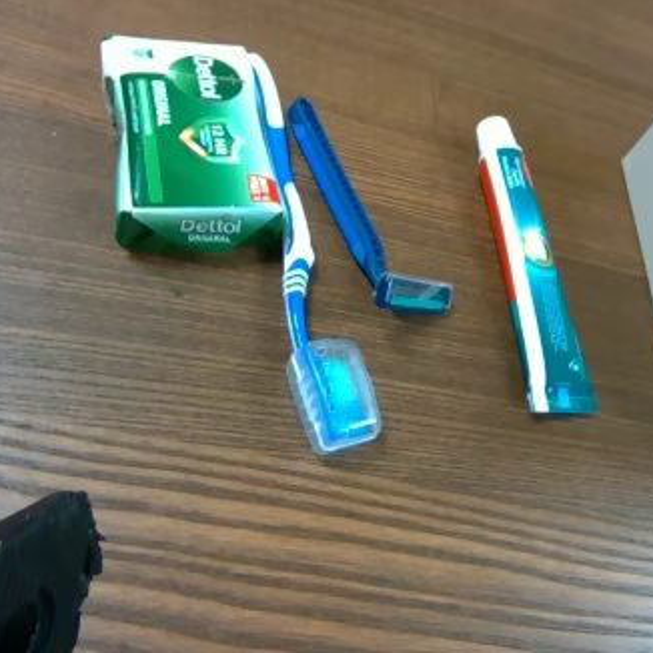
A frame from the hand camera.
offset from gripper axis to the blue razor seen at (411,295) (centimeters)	0.1 right, 3.7 down
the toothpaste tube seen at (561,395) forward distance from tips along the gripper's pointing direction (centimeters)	13.5
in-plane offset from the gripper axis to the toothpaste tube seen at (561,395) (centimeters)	5.8 right, 7.2 down
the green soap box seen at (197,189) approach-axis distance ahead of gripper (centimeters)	14.0
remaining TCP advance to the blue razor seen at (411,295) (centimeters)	15.1
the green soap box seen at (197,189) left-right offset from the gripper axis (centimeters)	7.1 left
